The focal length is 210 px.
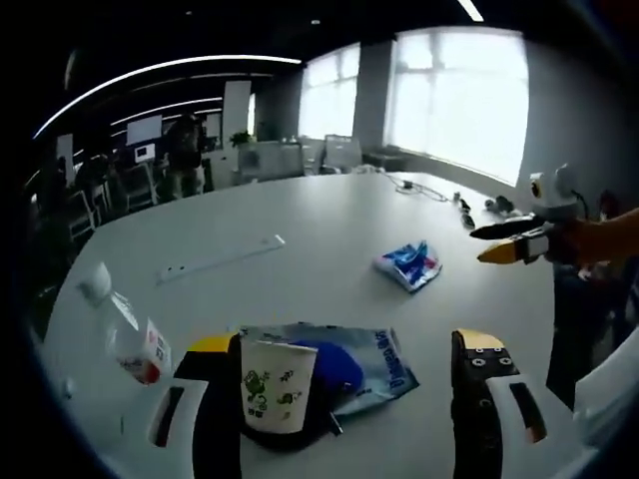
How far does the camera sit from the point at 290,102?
12.810 feet

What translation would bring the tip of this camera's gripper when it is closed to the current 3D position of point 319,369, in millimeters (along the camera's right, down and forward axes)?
(-22, 87, 83)

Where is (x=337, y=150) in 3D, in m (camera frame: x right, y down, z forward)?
(-0.032, -0.994, 2.033)

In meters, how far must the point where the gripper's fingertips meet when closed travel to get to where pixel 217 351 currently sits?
0.07

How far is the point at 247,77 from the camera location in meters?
3.76

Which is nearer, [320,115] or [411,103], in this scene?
[411,103]

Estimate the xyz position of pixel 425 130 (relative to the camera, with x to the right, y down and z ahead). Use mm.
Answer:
(982, -1347, 2049)

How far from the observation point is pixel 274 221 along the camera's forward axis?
0.57m

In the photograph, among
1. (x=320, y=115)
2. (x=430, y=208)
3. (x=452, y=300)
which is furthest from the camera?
(x=320, y=115)

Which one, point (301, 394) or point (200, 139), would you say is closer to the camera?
point (301, 394)

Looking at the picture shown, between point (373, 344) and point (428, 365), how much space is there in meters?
0.08

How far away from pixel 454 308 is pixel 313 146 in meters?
3.92

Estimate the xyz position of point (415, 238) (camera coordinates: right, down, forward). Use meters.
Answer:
(0.202, -0.023, 0.550)

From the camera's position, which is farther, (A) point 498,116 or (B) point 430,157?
(B) point 430,157

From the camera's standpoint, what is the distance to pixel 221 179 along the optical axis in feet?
8.02

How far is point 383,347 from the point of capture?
0.24 meters

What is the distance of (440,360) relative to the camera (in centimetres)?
23.4

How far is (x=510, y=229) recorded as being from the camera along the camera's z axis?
0.26 m

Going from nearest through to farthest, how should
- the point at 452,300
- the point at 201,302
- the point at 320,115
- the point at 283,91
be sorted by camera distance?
the point at 201,302 < the point at 452,300 < the point at 320,115 < the point at 283,91

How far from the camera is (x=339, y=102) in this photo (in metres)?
2.95

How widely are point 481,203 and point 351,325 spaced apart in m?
1.22

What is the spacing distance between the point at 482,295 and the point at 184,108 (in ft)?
20.18

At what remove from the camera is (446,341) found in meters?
0.26

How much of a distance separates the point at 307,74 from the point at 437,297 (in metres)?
4.77

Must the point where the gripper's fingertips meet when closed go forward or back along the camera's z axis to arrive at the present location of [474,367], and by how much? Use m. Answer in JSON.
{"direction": "back", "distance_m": 0.057}

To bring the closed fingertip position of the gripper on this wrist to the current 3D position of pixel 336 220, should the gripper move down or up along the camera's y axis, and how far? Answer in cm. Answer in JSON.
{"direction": "up", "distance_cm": 12.6}

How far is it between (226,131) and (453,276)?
227.24 inches
